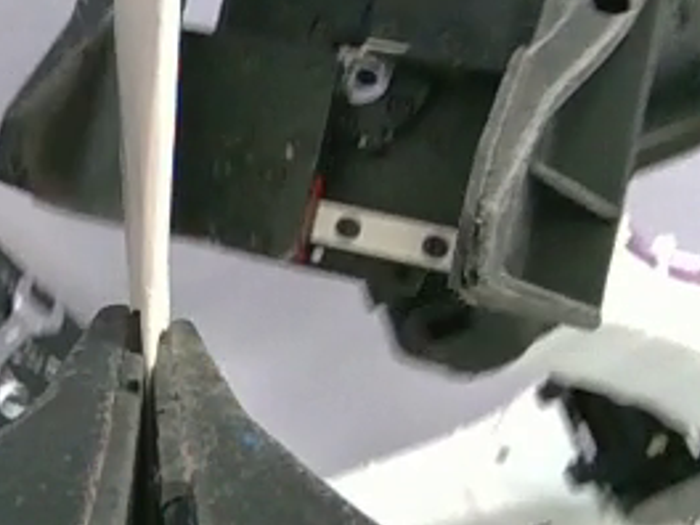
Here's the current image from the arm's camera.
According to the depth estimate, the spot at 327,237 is 26.6cm from the camera.
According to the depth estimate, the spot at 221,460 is 9.4cm from the camera.
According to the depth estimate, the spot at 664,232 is 85.9cm from the camera.
